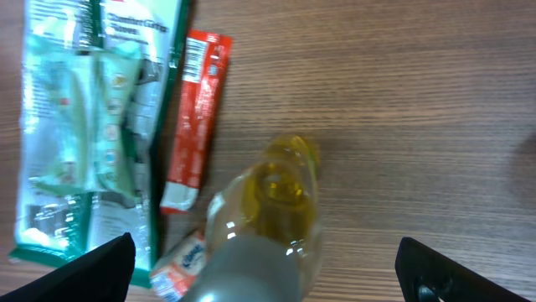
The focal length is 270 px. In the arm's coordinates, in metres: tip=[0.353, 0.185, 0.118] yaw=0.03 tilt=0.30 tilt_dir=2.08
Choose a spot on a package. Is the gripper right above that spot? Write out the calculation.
Package: pixel (207, 44)
Going straight down, the gripper lands at: (288, 168)
Offset right in the image ≈ -0.063 m
Offset up in the image ≈ 0.096 m
Image right, in the arm's axes = (cos(yaw), sin(yaw)) = (cos(0.03), sin(0.03)) = (1.000, 0.030)
Image up, in the arm's axes = (-sin(yaw), cos(yaw)) = (-0.030, 1.000)
Move = offset right × image right + offset up × image up = -0.063 × (1.000, 0.030) + 0.096 × (-0.030, 1.000) = (-0.066, 0.094) m
New position = tip + move = (0.353, 0.185) + (-0.066, 0.094) = (0.287, 0.279) m
Length of the move = √((-0.066)² + 0.094²) = 0.115 m
Lined up (within 0.02 m)? 0.115 ≥ 0.02, so no
